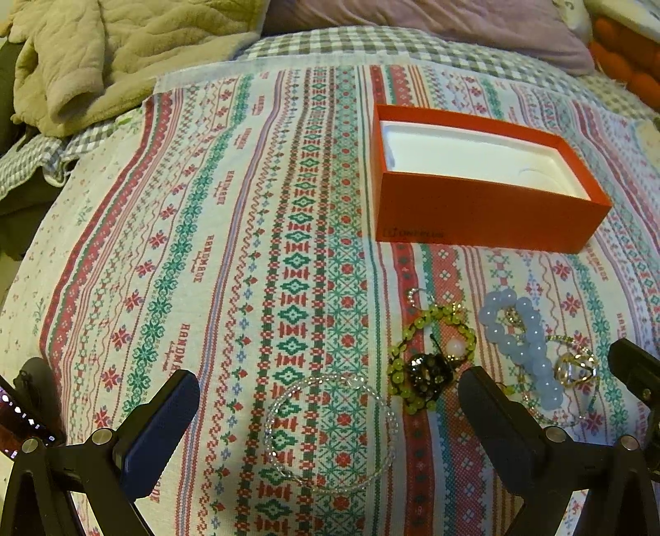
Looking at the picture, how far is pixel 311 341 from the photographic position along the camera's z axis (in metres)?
0.167

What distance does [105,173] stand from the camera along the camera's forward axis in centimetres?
34.8

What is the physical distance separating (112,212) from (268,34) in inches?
18.12

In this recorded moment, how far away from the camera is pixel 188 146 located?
31.2cm

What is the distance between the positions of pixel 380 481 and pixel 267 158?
0.259 metres

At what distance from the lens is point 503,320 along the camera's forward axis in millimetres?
163

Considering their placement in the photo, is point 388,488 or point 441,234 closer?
point 388,488

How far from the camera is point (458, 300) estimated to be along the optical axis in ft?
0.569

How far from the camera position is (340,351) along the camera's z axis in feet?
0.534

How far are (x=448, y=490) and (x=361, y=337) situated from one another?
0.332 feet

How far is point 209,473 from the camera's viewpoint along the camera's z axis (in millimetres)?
129

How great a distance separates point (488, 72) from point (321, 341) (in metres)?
0.426

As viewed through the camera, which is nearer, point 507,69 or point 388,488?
point 388,488

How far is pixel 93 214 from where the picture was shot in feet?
0.958

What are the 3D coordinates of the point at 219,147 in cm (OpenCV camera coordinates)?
(-11.9, -13.9, 28.5)

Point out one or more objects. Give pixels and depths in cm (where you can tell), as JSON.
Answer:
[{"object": "clear bead bracelet", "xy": [330, 433]}, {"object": "pale blue bead bracelet", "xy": [520, 342]}, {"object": "open red box", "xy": [487, 215], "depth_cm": 17.0}, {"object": "beige blanket", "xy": [103, 54]}, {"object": "dark charm", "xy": [429, 359], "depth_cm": 15.5}]

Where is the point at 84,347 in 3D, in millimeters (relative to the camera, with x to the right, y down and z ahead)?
(-200, 58, 176)
